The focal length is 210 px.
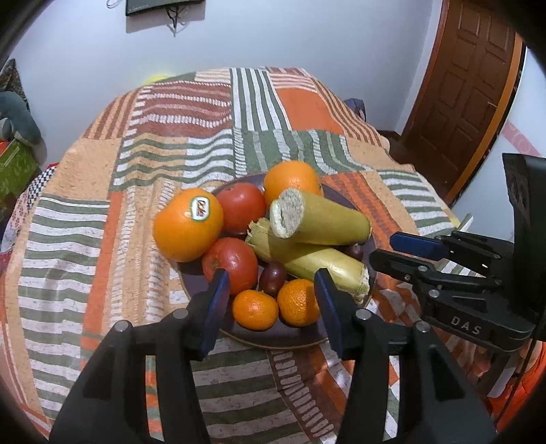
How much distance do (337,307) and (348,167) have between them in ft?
0.91

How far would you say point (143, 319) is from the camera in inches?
5.22

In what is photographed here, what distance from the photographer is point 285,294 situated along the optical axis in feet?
0.49

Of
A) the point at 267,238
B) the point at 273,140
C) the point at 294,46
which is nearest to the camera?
the point at 267,238

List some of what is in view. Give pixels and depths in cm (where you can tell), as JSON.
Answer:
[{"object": "wooden door", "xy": [464, 85]}, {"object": "dark purple plate", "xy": [273, 336], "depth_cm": 14.5}]

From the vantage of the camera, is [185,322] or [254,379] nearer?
[185,322]

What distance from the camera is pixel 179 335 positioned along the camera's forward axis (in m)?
0.06

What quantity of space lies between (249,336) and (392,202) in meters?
0.25

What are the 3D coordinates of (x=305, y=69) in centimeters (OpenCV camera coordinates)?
(20.3, -97.5, 109.0)

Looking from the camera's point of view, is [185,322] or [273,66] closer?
[185,322]

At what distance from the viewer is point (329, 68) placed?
112.0cm

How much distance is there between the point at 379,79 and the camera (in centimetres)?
128.4

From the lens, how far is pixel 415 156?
1.71 meters

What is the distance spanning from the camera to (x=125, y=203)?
222mm

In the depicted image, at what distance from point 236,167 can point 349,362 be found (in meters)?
0.26

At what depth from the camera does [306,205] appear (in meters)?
0.13

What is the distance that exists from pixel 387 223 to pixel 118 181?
1.207 feet

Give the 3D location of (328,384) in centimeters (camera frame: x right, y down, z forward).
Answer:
(4.2, 12.7, 12.2)
